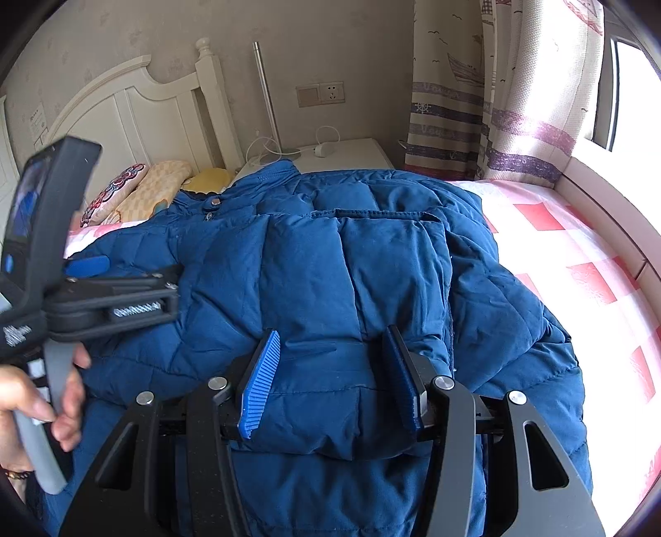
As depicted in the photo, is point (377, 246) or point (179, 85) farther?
point (179, 85)

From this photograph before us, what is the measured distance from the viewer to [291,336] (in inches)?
4.55

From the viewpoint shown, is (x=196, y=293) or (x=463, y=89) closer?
(x=196, y=293)

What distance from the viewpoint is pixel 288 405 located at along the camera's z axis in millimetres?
92

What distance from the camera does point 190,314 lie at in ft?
0.413

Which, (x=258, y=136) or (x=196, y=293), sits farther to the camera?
(x=258, y=136)

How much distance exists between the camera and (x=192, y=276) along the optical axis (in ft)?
0.465

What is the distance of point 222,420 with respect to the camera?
0.195ft

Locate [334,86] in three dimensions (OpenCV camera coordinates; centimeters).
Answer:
(1.0, -68.8, 74.7)

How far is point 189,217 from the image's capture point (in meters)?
0.267

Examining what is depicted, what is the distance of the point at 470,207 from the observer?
0.594 ft

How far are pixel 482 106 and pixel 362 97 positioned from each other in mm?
452

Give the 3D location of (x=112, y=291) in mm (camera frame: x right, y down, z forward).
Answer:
(-112, 9, 95)

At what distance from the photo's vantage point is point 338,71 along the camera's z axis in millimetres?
706

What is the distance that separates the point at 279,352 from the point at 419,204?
0.146m

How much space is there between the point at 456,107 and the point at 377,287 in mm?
676

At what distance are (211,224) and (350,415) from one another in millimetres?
167
